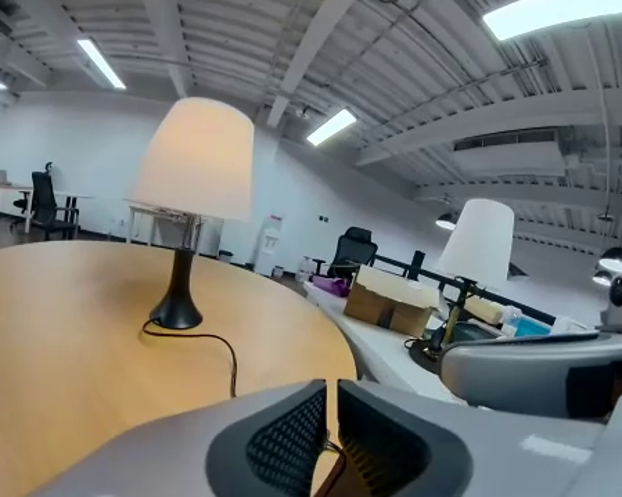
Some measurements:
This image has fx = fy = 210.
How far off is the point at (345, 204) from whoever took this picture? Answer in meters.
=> ~4.350m
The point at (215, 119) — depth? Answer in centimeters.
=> ~27.3cm
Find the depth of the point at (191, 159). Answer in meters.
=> ~0.260m
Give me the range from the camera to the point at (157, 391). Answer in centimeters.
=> ~18.2cm
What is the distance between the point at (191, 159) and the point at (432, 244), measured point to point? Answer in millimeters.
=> ~5975mm
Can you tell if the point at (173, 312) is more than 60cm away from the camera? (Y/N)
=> N
